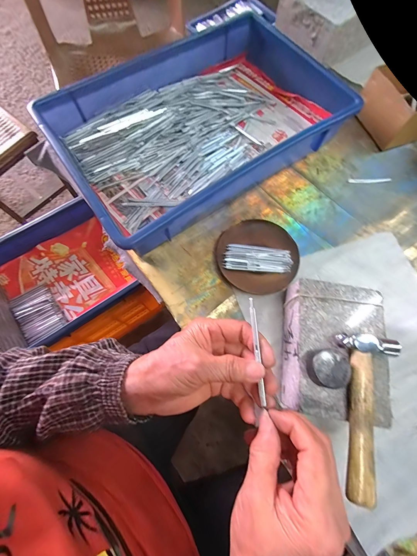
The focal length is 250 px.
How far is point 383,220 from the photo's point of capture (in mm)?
402

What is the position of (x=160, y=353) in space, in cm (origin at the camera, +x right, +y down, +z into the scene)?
(-4.2, 6.5, 21.7)

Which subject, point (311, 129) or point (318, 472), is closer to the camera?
point (318, 472)

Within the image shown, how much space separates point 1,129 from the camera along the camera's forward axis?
730 millimetres

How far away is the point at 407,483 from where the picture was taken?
293mm

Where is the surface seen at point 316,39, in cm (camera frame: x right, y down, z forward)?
(19.8, -43.8, 46.3)

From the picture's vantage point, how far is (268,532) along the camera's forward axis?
0.16m

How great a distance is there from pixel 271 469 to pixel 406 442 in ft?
0.80

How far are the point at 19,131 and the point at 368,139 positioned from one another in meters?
0.89

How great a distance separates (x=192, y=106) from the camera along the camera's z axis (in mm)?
440

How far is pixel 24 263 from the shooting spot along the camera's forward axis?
65.6 cm

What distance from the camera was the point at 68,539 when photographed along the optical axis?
0.17m

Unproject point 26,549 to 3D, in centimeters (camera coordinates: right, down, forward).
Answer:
(-11.7, 17.4, 16.1)

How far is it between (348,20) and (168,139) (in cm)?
37.8

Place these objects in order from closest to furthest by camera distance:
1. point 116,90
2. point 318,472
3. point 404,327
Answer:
point 318,472
point 404,327
point 116,90

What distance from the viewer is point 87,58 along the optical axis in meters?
0.69

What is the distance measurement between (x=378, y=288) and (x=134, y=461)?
0.39m

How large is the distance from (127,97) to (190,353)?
1.445 ft

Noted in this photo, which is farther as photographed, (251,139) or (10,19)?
(10,19)

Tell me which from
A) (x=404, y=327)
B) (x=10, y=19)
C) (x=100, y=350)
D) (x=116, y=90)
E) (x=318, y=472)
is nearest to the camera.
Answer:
(x=318, y=472)

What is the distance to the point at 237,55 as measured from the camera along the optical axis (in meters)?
0.48

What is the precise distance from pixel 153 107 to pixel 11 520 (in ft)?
1.73

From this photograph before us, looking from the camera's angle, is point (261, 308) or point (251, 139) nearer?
point (261, 308)
